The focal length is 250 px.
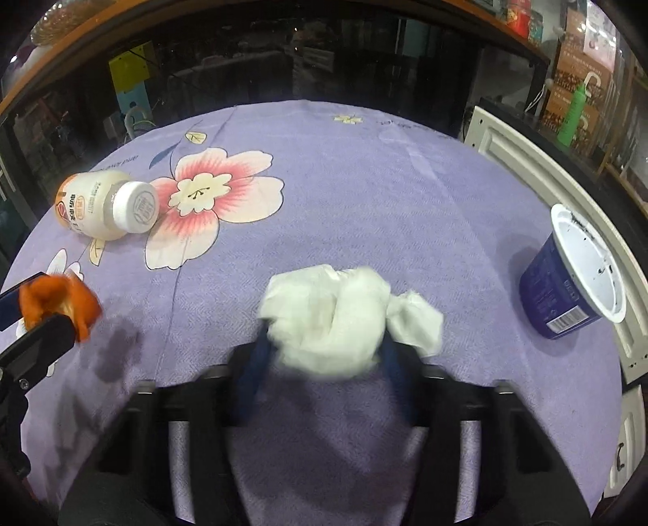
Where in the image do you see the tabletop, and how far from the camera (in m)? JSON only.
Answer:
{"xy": [365, 182], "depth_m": 0.202}

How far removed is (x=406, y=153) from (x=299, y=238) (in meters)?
0.165

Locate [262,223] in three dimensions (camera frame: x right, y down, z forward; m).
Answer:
(-0.044, -0.027, 0.171)

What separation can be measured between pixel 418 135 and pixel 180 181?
28.6 centimetres

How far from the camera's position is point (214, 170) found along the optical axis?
21.7cm

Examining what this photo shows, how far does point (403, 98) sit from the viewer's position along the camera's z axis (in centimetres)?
105.6

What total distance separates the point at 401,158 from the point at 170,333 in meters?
0.250

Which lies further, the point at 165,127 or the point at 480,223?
the point at 165,127

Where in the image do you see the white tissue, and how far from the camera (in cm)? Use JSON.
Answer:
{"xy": [336, 320], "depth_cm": 10.3}

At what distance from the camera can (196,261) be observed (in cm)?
15.0

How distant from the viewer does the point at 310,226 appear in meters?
0.170

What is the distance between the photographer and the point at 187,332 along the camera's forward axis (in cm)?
12.1

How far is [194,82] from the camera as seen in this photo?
0.941m

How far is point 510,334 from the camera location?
0.120m

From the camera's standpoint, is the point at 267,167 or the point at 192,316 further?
the point at 267,167

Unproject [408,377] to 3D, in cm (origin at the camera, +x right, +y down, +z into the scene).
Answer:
(3.0, 4.1, 7.8)

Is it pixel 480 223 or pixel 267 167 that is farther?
pixel 267 167

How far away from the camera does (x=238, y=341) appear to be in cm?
12.0

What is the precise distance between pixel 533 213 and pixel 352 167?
0.671 ft
